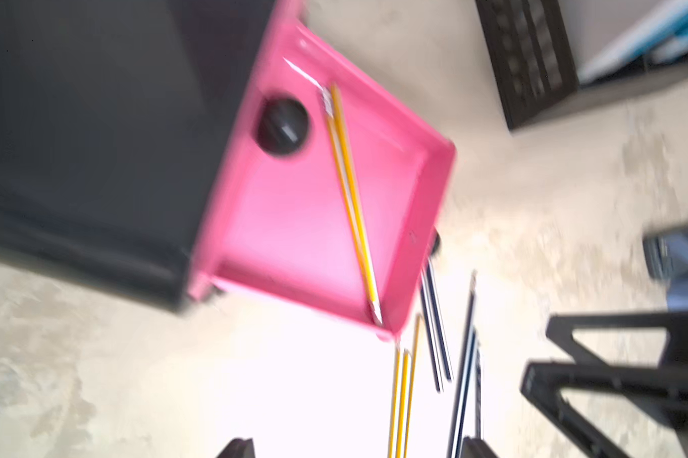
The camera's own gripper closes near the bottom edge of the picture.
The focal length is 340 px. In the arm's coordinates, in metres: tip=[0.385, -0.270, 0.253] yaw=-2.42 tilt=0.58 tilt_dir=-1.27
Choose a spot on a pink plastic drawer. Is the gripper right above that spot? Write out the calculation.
Pink plastic drawer: at (279, 249)
Going straight down, the gripper lands at: (301, 336)
Offset right in the image: about -0.021 m
Offset up in the image: about 0.072 m
Image right, in the arm's axes = (cos(yaw), sin(yaw)) = (cos(-2.42), sin(-2.42)) = (-0.751, -0.661)
Image up, in the arm's axes = (-sin(yaw), cos(yaw)) = (0.661, -0.751)
Move = offset right * image right + offset up * image up = -0.021 * (-0.751, -0.661) + 0.072 * (0.661, -0.751) = (0.063, -0.040) m
Goal = tip + move = (0.385, -0.270) + (0.063, -0.040) = (0.448, -0.310) m
Length of the move = sqrt(0.063^2 + (-0.040)^2) = 0.075 m
Lined up (within 0.02 m)? 0.075 >= 0.02, so no
